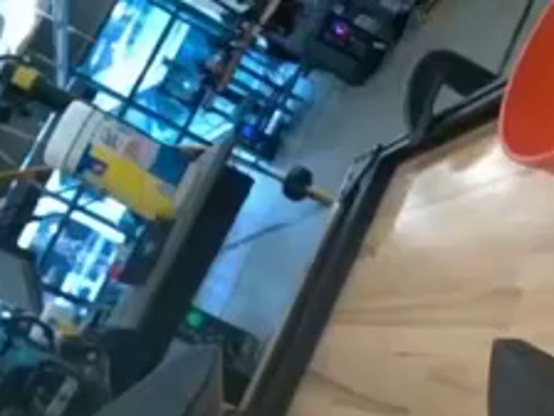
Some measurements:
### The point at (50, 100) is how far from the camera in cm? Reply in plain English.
That's 151 centimeters.

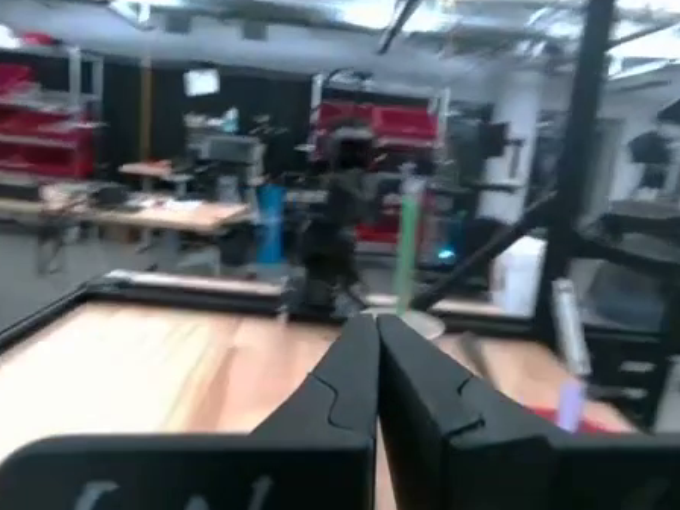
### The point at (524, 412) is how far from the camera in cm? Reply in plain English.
That's 6 centimeters.

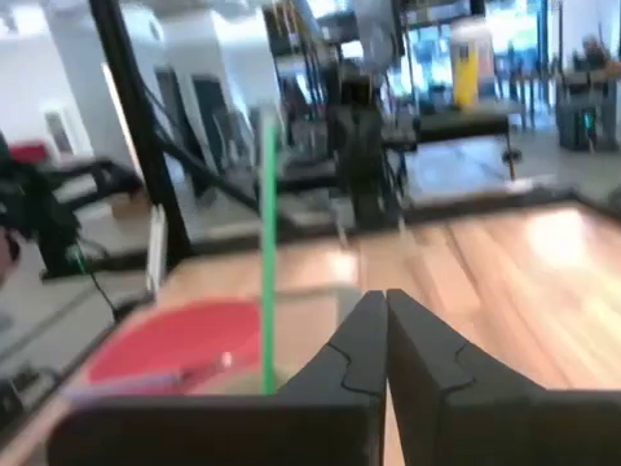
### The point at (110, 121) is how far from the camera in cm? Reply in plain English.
That's 504 centimeters.

